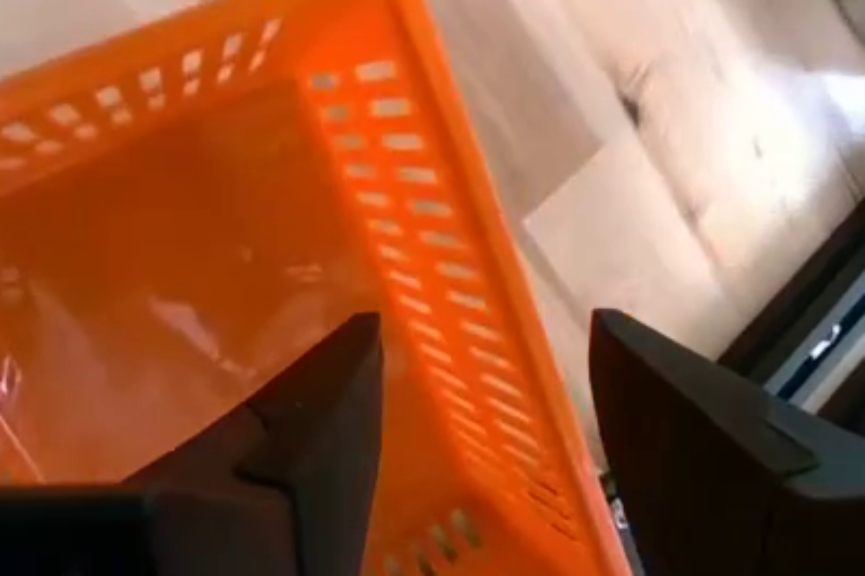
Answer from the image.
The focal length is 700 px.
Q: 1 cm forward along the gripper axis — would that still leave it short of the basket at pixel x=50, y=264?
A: yep
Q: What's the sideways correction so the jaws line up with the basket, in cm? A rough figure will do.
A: left: 9
